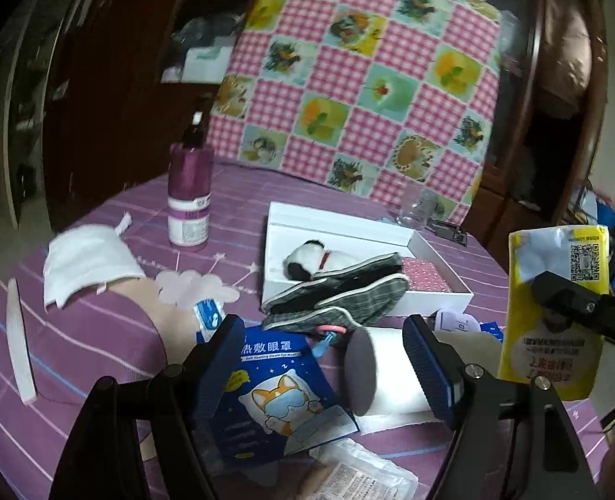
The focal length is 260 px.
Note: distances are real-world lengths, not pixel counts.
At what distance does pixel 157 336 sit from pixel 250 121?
0.576 metres

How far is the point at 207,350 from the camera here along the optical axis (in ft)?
0.282

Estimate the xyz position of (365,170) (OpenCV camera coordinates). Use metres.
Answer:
(0.148, -0.204, 0.633)

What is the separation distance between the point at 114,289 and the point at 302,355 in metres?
0.206

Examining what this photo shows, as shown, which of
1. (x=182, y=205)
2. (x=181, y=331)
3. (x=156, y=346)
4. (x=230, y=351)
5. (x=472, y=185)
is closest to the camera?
(x=230, y=351)

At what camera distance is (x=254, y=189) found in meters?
0.556

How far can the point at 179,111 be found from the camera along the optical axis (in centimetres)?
61.7

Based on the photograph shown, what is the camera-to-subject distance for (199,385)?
68mm

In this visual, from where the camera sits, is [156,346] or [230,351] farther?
[156,346]

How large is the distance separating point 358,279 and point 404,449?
5.84 inches

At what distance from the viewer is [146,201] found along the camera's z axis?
0.397m

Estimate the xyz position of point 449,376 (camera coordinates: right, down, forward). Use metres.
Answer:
(0.045, 0.041, 0.067)

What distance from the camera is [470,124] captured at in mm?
487

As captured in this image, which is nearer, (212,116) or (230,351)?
(230,351)

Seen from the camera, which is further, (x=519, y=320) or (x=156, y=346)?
(x=156, y=346)

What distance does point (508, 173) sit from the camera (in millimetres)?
581

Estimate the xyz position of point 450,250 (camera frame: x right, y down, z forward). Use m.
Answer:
(0.316, 0.001, 0.513)

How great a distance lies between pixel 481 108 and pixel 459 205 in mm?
288

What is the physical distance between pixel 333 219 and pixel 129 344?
34.4 cm

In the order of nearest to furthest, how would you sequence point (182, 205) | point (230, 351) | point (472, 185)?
point (230, 351)
point (182, 205)
point (472, 185)

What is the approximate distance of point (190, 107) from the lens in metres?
0.610

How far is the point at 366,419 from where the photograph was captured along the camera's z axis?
6.37 inches

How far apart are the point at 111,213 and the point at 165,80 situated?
1.834ft
